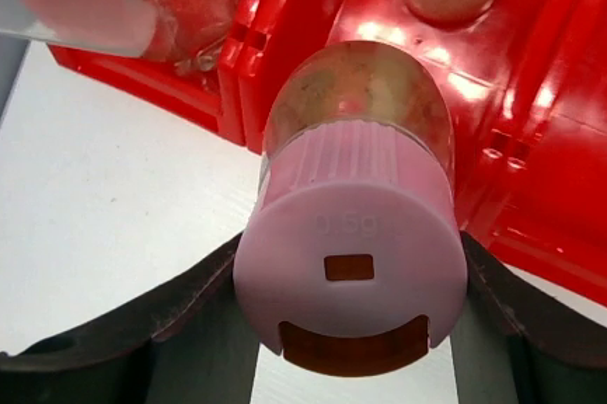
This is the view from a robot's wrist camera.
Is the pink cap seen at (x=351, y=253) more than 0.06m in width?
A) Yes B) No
B)
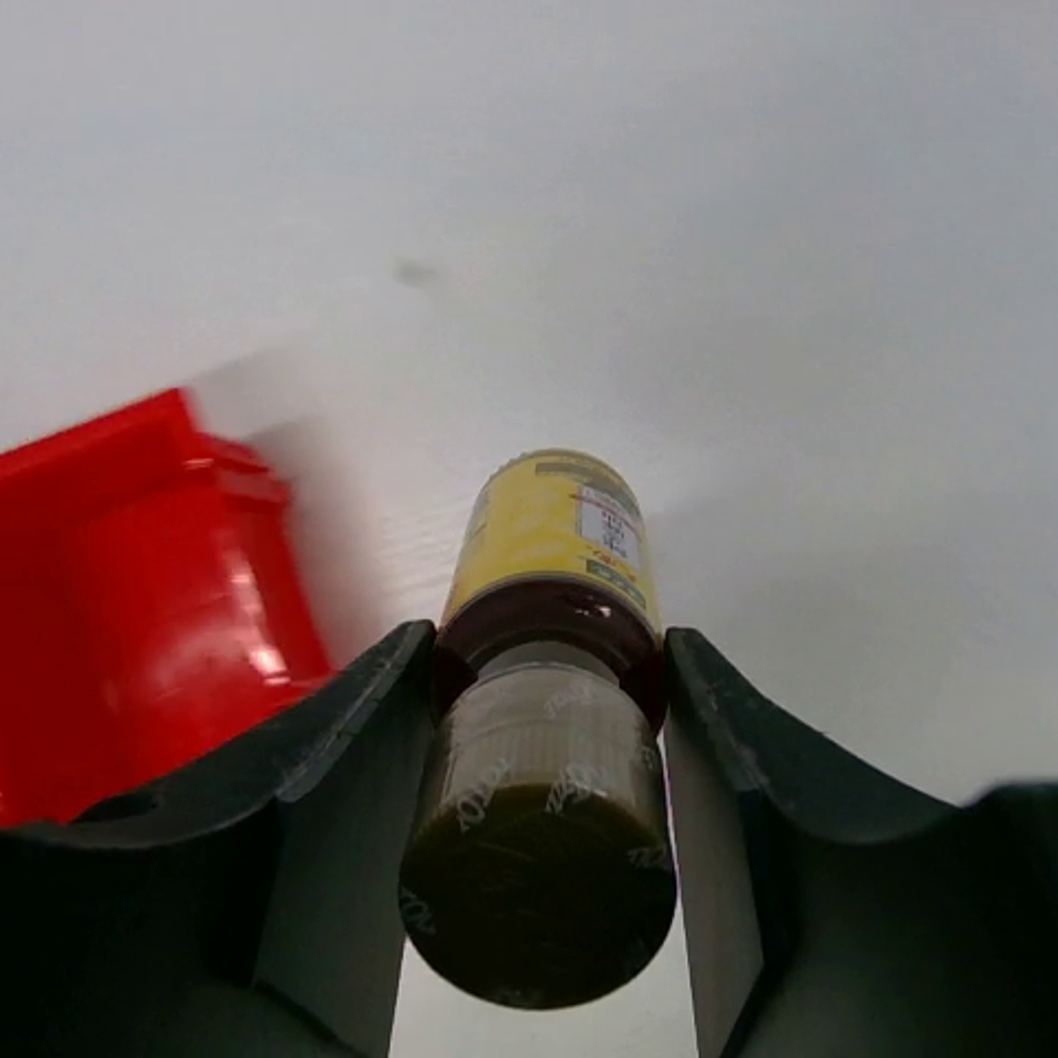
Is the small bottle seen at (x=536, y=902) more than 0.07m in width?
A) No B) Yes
A)
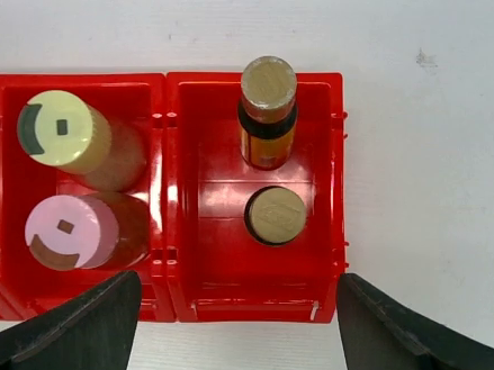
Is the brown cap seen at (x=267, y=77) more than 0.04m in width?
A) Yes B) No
B)
